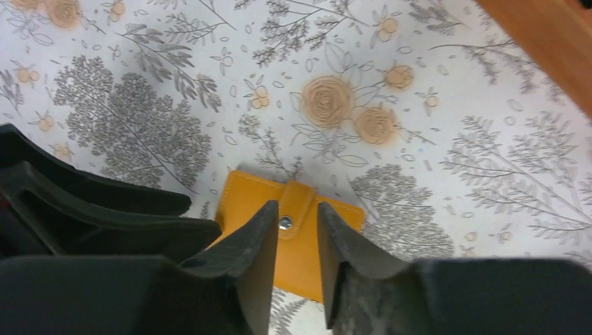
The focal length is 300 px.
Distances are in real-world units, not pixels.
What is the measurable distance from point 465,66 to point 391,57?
52 millimetres

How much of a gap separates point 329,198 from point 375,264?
0.148 metres

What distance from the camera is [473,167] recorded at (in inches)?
8.52

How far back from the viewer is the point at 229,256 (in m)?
0.079

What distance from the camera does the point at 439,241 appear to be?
22.1cm

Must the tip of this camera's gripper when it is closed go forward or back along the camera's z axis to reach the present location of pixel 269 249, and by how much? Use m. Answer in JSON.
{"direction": "back", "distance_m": 0.040}

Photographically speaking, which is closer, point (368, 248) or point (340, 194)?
point (368, 248)

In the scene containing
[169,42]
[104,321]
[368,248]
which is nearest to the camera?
[104,321]

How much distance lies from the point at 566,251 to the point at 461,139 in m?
0.106

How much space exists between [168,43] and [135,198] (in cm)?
12.8

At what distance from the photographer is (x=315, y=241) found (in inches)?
8.47

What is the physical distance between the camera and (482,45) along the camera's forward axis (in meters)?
0.212

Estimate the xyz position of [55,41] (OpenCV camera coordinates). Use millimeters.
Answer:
(-210, -112, 258)

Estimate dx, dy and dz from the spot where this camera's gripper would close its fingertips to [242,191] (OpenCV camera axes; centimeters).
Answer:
(-4.0, -0.3, 7.1)

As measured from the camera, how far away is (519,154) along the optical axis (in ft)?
0.695

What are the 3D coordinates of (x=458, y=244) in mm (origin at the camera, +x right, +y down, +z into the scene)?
(117, 54, 220)

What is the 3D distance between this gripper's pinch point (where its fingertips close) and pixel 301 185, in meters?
0.067

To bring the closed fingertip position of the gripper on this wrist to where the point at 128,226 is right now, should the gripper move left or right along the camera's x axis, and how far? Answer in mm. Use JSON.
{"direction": "left", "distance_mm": 87}

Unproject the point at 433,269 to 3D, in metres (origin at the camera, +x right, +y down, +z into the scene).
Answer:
(0.015, 0.011, 0.033)

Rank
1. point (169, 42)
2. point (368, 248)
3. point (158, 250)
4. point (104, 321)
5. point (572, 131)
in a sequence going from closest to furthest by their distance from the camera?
point (104, 321), point (368, 248), point (158, 250), point (572, 131), point (169, 42)

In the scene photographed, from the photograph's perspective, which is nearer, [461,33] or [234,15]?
[461,33]

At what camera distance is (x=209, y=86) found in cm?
24.0

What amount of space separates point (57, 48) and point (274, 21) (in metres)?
0.191

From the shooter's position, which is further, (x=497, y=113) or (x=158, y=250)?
(x=497, y=113)

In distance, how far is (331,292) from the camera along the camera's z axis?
0.290ft

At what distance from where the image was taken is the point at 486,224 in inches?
8.53

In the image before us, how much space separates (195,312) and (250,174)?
0.643 feet
